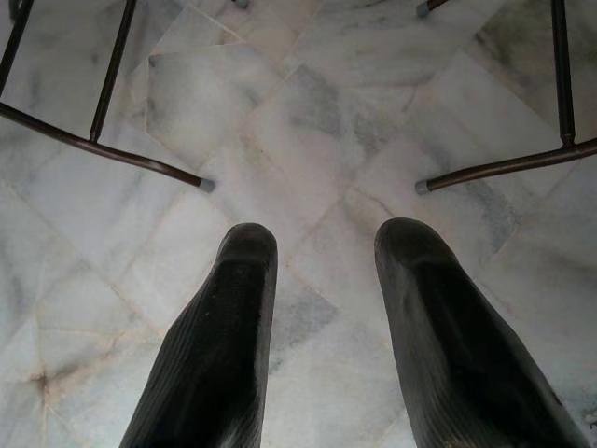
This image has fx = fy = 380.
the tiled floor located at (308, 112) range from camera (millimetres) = 821
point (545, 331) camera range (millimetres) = 640
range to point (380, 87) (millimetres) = 818
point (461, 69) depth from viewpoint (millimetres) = 818
